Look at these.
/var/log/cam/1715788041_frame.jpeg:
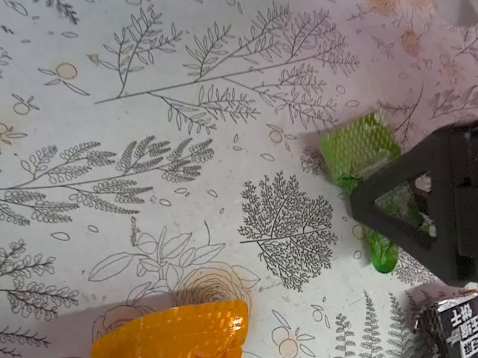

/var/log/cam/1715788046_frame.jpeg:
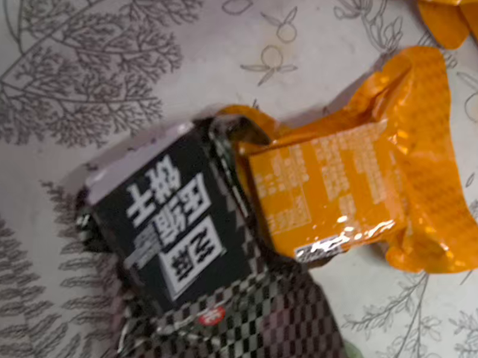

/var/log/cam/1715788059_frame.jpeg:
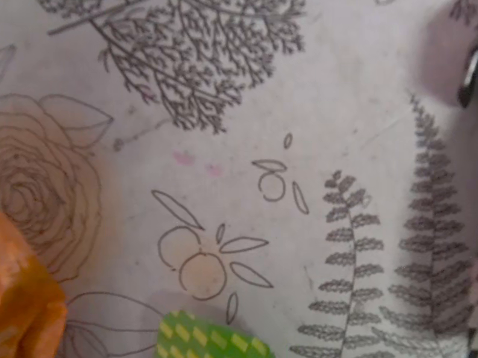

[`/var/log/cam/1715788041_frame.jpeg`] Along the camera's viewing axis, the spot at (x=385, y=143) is 22.9 cm out.
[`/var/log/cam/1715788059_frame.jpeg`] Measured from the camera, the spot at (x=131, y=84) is 9.2 cm away.
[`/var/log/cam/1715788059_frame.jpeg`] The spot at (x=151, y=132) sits 9.1 cm from the camera.
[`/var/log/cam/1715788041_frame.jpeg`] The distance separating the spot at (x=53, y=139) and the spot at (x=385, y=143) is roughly 16.6 cm.
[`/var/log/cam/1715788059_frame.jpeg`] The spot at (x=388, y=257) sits 8.0 cm from the camera.
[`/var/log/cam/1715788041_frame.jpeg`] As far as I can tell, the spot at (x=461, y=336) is 19.2 cm from the camera.
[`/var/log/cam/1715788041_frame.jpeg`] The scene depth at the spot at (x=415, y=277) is 22.7 cm.
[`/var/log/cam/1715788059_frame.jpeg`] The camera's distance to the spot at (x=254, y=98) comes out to 8.7 cm.
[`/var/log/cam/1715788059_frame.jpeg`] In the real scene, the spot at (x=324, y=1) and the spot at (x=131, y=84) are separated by 4.2 cm, point to point.
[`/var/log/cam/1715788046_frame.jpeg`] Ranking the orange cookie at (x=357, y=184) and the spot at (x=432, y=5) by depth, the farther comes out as the spot at (x=432, y=5).
